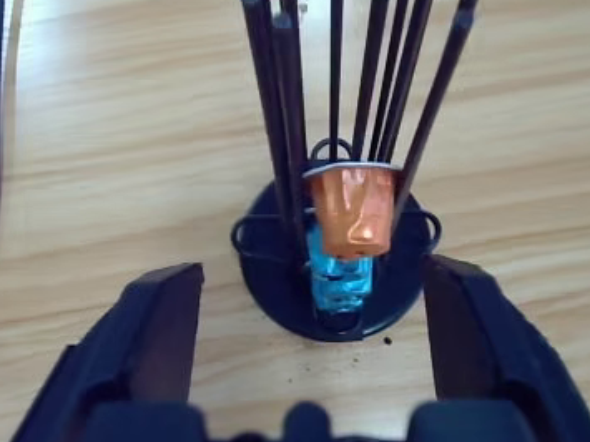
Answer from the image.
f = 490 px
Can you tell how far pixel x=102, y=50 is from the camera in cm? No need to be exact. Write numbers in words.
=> Thirty-five centimetres.
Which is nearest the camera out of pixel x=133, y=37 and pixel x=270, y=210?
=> Pixel x=270, y=210.
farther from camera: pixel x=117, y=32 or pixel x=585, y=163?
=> Pixel x=117, y=32.
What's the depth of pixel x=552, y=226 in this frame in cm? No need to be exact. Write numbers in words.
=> Twenty-nine centimetres.
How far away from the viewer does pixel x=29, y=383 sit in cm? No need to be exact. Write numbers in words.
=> Twenty-seven centimetres.
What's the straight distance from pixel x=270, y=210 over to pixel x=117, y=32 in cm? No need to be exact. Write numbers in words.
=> Seventeen centimetres.
